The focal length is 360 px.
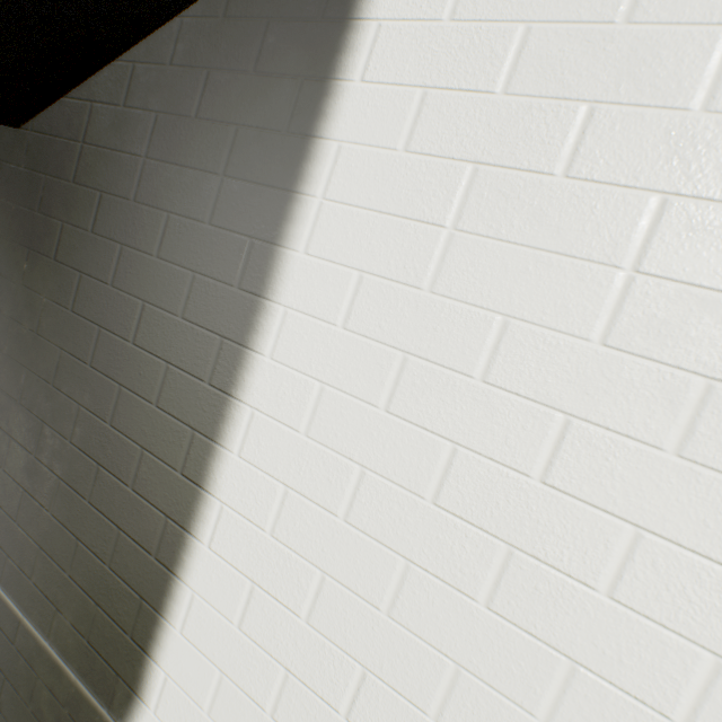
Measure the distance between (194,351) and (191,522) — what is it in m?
0.58

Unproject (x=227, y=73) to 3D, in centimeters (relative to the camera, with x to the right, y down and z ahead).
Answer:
(-45, -96, 121)

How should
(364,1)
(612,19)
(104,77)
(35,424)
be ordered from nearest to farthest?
(612,19), (364,1), (104,77), (35,424)

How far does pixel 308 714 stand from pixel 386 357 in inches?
41.5

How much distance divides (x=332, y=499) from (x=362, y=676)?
0.47 metres

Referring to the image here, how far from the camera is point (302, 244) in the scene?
42.5 inches

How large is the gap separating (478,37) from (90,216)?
1.51m

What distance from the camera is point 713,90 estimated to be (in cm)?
72

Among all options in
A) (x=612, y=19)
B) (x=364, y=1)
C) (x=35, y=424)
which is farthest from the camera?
(x=35, y=424)

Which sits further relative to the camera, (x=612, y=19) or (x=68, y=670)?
(x=68, y=670)

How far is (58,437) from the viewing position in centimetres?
152

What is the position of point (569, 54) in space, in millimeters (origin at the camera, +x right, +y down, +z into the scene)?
(474, -697, 821)

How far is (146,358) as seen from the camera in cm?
132

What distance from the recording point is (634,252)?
77 cm

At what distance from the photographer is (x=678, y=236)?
739 millimetres

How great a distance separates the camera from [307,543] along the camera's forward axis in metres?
1.05

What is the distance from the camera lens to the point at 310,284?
3.50ft

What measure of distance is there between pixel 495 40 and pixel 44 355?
6.51ft

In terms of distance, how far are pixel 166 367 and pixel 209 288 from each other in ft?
1.08

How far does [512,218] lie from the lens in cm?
86

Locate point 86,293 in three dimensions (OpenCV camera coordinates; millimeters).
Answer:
(-1114, -272, 1464)

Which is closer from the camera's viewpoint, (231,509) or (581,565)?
(581,565)

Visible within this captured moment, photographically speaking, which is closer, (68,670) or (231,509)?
(231,509)
